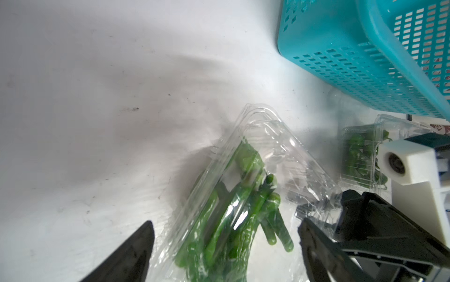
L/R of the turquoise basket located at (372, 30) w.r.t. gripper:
right
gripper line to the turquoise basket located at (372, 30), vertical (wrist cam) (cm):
9.9 up
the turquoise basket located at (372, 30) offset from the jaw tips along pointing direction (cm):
5.0
